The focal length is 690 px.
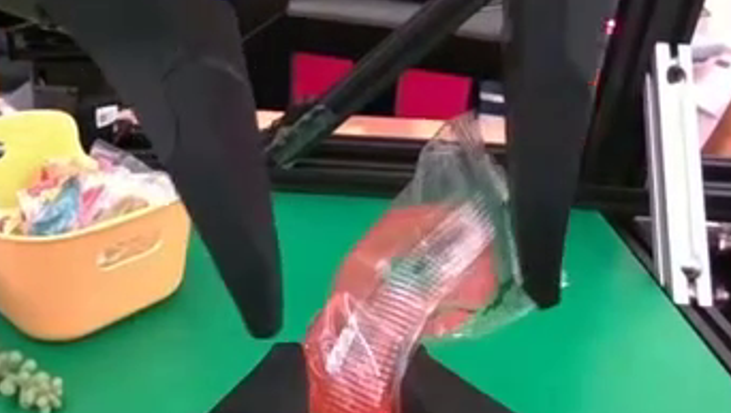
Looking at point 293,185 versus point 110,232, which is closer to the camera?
point 110,232

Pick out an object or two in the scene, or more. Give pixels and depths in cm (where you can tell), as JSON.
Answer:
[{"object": "yellow basket", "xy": [43, 270], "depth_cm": 26.0}, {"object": "clear-wrapped orange-red candy", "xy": [394, 300]}]

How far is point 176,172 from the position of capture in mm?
118

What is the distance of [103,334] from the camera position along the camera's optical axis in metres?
0.30

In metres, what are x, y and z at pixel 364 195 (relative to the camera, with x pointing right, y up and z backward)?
(-0.003, 0.006, -0.463)

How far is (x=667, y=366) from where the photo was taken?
327 mm

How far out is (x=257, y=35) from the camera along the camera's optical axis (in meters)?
0.80

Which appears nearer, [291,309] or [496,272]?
[496,272]

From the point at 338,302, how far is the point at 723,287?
0.49 metres

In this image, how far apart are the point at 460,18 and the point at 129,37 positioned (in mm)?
329

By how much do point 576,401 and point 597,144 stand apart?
218 mm

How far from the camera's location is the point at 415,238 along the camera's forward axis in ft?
0.37

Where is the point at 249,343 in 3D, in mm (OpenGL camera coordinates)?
(-53, -62, -304)

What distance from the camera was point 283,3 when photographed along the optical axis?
77.0 centimetres

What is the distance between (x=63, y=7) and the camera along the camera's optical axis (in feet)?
0.36

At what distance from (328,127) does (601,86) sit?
0.561 feet

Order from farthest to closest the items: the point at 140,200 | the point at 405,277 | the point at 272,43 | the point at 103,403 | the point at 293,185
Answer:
the point at 272,43
the point at 293,185
the point at 140,200
the point at 103,403
the point at 405,277

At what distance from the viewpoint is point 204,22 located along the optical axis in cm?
13.2
